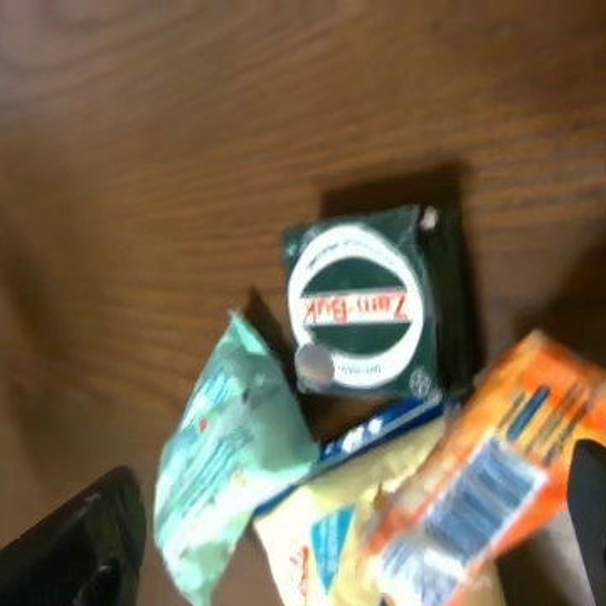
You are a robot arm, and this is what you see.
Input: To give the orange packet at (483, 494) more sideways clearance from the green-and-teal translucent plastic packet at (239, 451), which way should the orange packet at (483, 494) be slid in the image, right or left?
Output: Right
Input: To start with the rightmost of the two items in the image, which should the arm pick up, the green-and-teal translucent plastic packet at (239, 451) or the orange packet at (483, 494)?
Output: The orange packet
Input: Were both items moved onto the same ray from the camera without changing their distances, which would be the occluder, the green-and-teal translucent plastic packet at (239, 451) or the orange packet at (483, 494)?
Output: The orange packet
